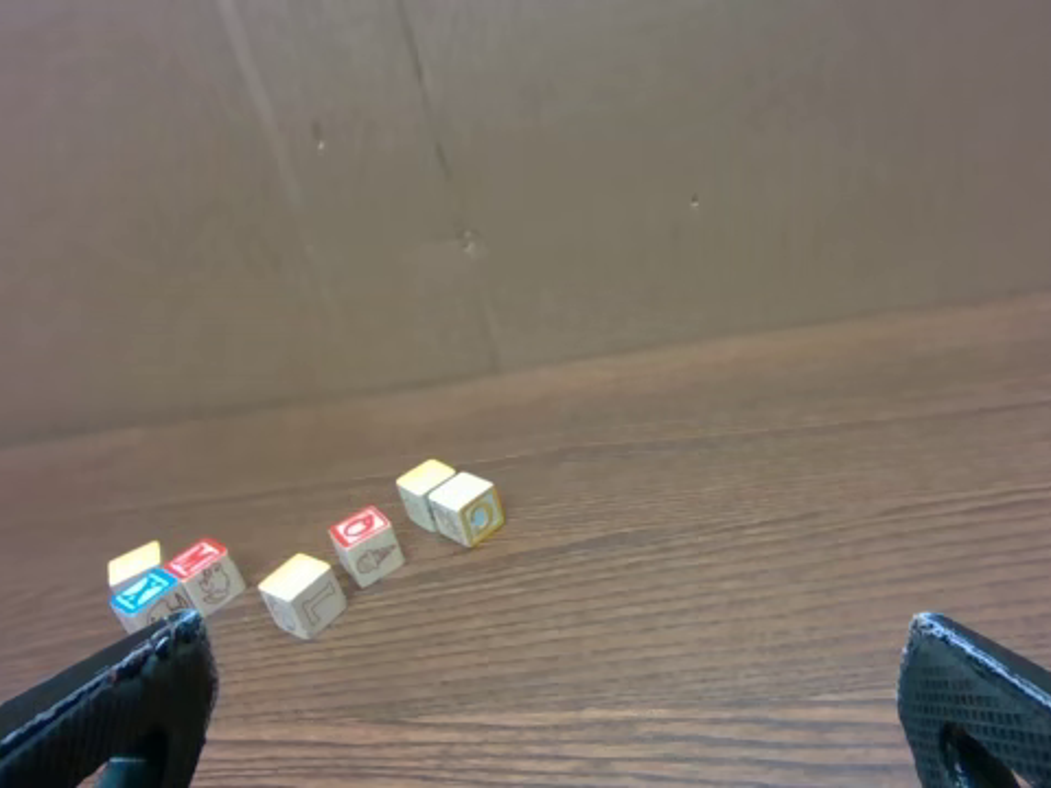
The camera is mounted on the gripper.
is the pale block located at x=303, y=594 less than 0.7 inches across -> no
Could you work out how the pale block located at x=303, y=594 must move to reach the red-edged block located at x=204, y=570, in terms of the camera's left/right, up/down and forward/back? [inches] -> left: 2.9 inches / up: 0.1 inches / forward: 1.6 inches
